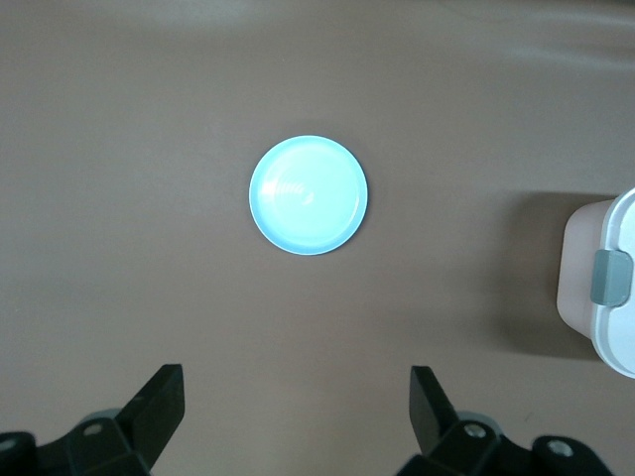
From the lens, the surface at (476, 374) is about 616mm away.
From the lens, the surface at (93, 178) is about 638mm away.
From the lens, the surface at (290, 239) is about 617mm away.
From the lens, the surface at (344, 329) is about 626mm away.
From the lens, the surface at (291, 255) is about 624mm away.
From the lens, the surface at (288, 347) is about 634mm away.
